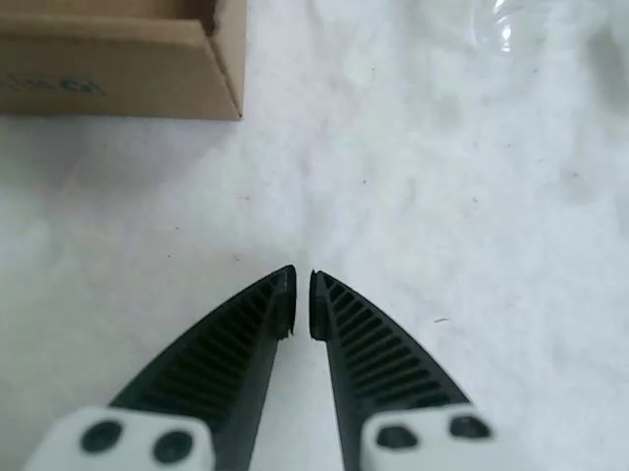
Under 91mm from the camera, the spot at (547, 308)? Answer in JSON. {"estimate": false}
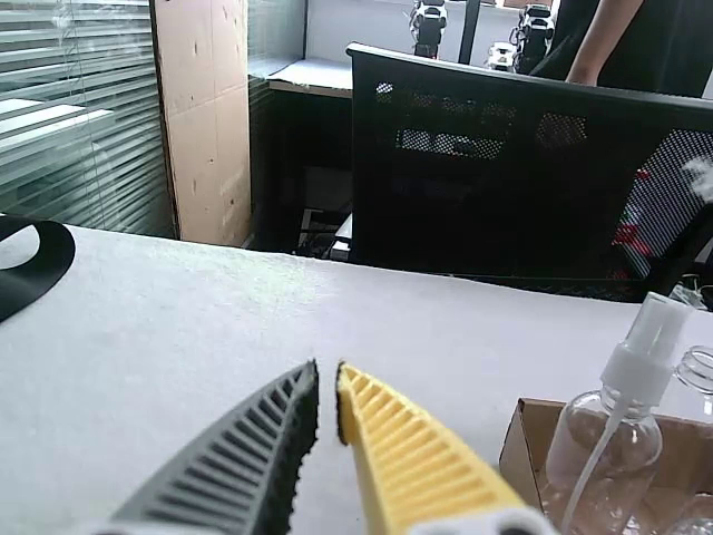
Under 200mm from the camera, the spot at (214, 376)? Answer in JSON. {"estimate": false}
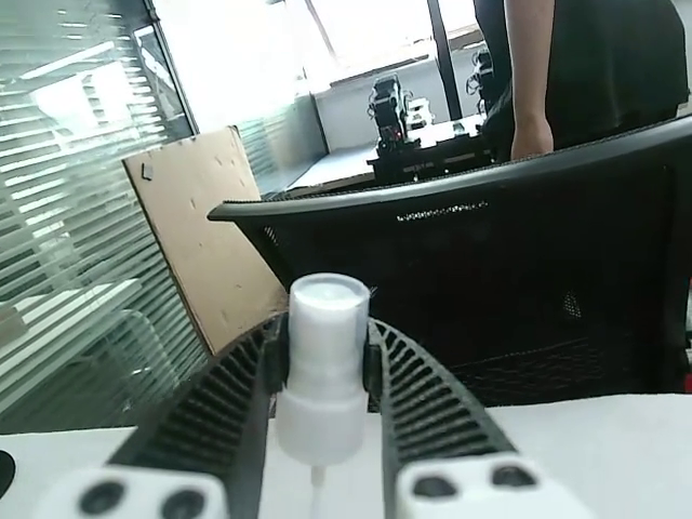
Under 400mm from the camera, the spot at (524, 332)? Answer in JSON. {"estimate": false}
